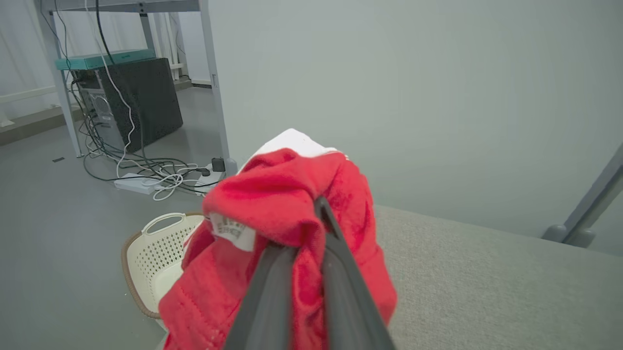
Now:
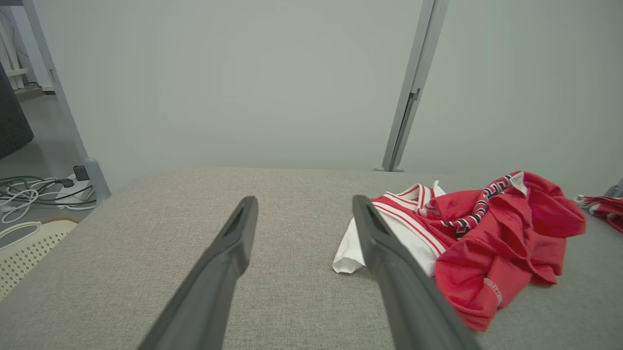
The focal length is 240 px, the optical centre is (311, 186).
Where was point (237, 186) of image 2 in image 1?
[409, 250]
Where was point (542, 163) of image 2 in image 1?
out of view
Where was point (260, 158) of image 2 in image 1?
[397, 185]
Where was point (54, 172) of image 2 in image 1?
[194, 158]
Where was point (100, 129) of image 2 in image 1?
[244, 134]
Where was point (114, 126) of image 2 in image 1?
[257, 132]
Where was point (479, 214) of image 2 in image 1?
out of view
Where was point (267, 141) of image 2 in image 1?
[411, 169]
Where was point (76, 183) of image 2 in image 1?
[211, 173]
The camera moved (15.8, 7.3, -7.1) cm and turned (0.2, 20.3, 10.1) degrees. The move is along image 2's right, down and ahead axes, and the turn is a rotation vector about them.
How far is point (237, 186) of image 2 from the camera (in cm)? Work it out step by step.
Match in image 1: (409, 250)
Lens distortion: small
Without the rotation = (409, 250) rotated by (-0.2, -20.3, -10.1) degrees = (328, 236)
Shift in x = 328 - 237 = 91 px
Pixels from centre = 328 - 311 = 17 px
Depth = (focal length * move right - pixels from centre * move ahead) / shift = (240 * 15.8 - 17 * (-7.1)) / 91 = (3792 - (-120.7)) / 91 = 3912.7 / 91 = 43.0 cm
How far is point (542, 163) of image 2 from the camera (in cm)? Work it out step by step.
Match in image 1: out of view, so can't triangulate
Depth by eye: about 86.1 cm
